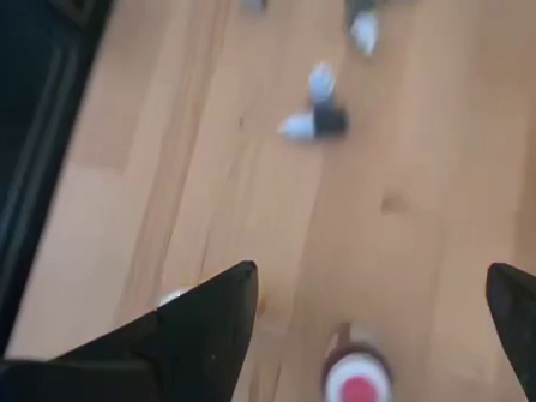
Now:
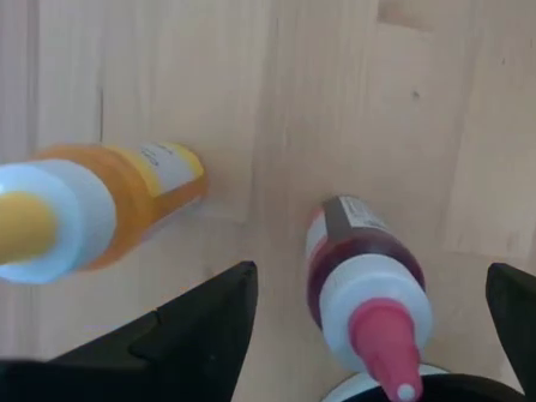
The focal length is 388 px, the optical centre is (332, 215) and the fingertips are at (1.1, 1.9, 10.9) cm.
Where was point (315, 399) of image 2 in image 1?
out of view
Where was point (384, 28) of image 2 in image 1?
[386, 213]
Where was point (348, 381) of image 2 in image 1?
out of view
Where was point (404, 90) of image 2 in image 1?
[398, 249]
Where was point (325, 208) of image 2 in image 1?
[340, 328]
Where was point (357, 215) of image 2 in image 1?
[358, 332]
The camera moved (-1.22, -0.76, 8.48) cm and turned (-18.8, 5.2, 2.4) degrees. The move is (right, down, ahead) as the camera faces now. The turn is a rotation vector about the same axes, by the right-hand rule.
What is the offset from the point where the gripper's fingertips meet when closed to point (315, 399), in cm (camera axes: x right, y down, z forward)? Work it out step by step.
Match in image 1: out of view, so can't triangulate
Depth ≈ 19.2 cm
Right of the camera = (x - centre x) × depth / focal length = (315 - 332) × 19.2 / 388 = -0.8 cm
Down from the camera = (y - centre y) × depth / focal length = (399 - 215) × 19.2 / 388 = 9.1 cm
Offset = (right, down, depth) - fingertips = (-0.8, 9.1, 19.2) - (1.1, 1.9, 10.9) = (-1.9, 7.2, 8.3) cm
Between the fingers? no
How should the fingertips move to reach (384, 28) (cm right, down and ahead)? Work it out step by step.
Match in image 1: (386, 213)
Lens distortion: small
With the camera's turn undone = (386, 213) rotated by (18.8, -5.2, -2.4) degrees = (349, 80)
Parallax in y = 80 - 28 = 52 px
Pixels from centre = 80 - 215 = -135 px
Depth = (focal length × move down - pixels from centre × move ahead) / parallax = (388 × (-0.76) - (-135) × 8.48) / 52 = (-294.88 - (-1144.8)) / 52 = 849.92 / 52 = 16.3 cm
Right of the camera = (x - centre x) × depth / focal length = (384 - 332) × 16.3 / 388 = 2.2 cm
Down from the camera = (y - centre y) × depth / focal length = (28 - 215) × 16.3 / 388 = -7.9 cm
Offset = (right, down, depth) - fingertips = (2.2, -7.9, 16.3) - (1.1, 1.9, 10.9) = (1.1, -9.8, 5.4) cm
Between the fingers? no
